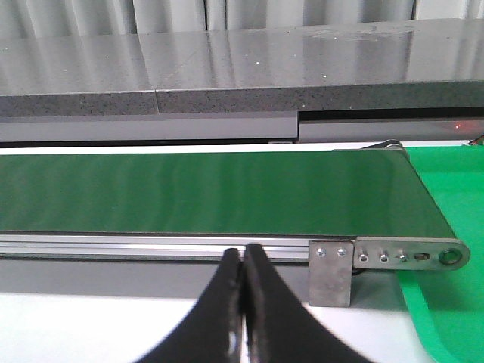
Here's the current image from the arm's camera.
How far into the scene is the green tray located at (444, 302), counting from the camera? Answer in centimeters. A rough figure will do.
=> Maybe 31 centimeters.
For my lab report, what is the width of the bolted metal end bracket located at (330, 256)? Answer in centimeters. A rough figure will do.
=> My estimate is 3 centimeters.
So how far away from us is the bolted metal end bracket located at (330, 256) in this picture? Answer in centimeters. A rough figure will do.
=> About 29 centimeters from the camera.
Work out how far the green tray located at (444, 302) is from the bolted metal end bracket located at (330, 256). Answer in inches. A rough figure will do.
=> They're about 4 inches apart.
